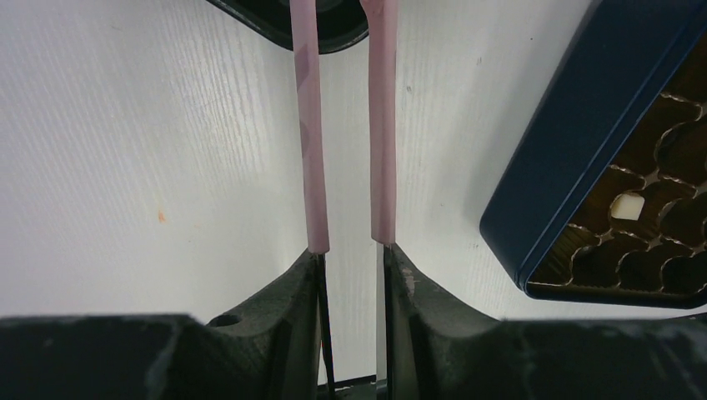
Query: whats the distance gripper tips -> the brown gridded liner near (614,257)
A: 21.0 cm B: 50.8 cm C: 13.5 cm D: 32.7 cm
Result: A
